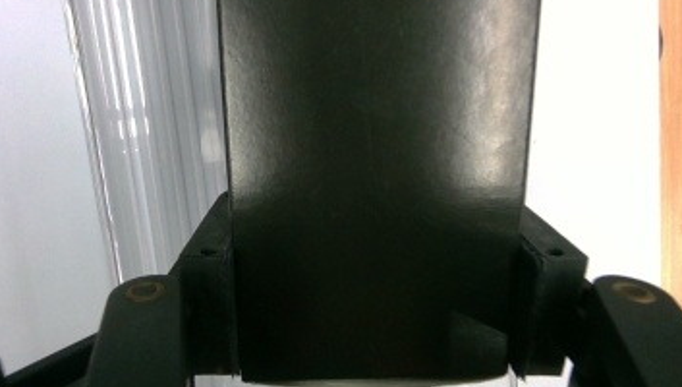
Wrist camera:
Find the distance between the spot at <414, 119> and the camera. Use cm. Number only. 7.6
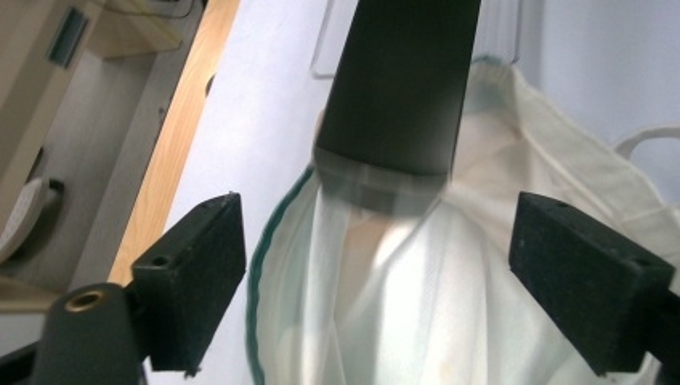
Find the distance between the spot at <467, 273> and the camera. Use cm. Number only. 26.3
